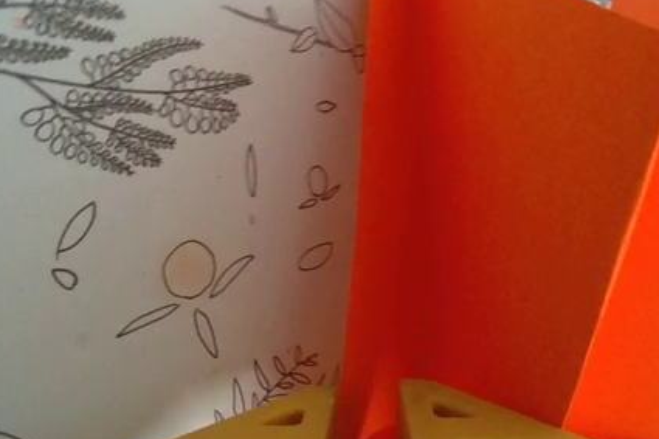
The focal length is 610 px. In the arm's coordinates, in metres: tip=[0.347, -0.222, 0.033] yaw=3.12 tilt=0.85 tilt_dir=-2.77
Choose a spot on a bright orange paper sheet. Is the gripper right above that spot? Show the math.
Bright orange paper sheet: at (565, 262)
Where the gripper would land: (367, 411)
Offset right in the picture ≈ 0.008 m
Offset up in the picture ≈ 0.026 m
Picture right, in the arm's axes = (cos(yaw), sin(yaw)) = (cos(3.12), sin(3.12)) = (-1.000, 0.022)
Picture up, in the arm's axes = (-sin(yaw), cos(yaw)) = (-0.022, -1.000)
Move = offset right × picture right + offset up × picture up = 0.008 × (-1.000, 0.022) + 0.026 × (-0.022, -1.000) = (-0.009, -0.026) m
New position = tip + move = (0.347, -0.222) + (-0.009, -0.026) = (0.338, -0.248) m
Length of the move = √((-0.009)² + (-0.026)²) = 0.028 m
Lined up (within 0.02 m)? 0.028 ≥ 0.02, so no
